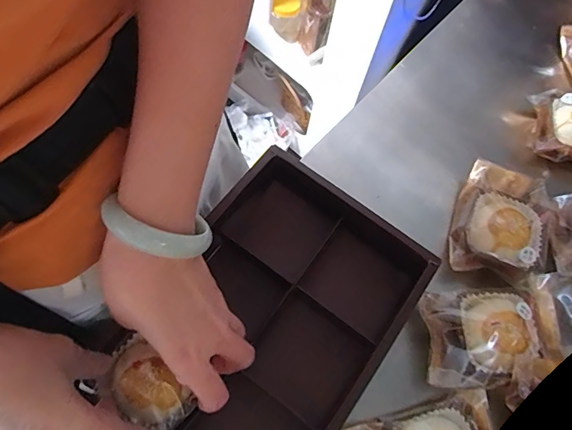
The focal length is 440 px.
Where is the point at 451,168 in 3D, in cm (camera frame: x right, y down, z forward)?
(40.7, -11.6, 109.1)

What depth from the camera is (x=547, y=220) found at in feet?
1.407

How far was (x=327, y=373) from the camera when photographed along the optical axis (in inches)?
14.18

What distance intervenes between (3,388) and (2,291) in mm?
60

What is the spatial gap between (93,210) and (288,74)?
3.107 ft

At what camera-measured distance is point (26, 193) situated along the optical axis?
0.762ft

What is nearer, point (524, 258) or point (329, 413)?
point (329, 413)

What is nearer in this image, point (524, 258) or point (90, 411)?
point (90, 411)

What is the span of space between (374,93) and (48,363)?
1.079m

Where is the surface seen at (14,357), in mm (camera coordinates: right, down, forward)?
(-148, 77, 238)

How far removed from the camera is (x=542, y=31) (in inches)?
29.57

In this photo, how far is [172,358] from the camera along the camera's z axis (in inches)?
10.40

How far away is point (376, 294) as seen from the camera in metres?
0.412

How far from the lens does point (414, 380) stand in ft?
1.336

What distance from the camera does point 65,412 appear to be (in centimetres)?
24.0

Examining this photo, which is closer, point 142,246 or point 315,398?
point 142,246

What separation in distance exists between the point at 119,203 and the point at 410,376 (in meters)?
0.309

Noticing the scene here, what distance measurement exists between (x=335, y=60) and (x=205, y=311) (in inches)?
33.68

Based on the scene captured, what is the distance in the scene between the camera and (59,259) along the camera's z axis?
26.1 centimetres

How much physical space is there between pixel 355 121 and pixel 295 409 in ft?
3.253

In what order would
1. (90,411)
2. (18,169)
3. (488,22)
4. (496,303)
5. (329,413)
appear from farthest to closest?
(488,22) > (496,303) > (329,413) > (90,411) > (18,169)

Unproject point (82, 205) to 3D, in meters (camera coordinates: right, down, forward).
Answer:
(-0.117, -0.006, 0.253)

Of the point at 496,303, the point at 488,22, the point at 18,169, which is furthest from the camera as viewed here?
the point at 488,22
